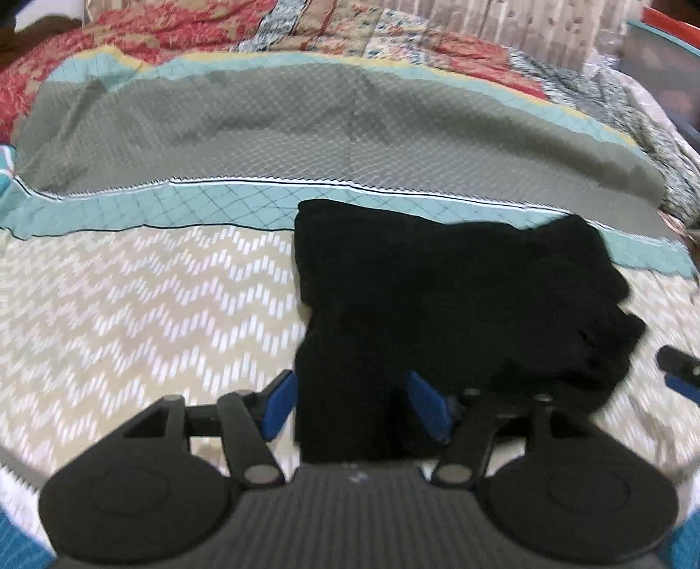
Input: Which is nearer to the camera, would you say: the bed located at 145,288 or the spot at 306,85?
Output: the bed located at 145,288
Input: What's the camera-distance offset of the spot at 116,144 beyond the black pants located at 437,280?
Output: 6.4 inches
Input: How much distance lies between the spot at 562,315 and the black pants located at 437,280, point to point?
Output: 3.8 inches
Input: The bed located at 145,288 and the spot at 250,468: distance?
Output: 10.4 inches
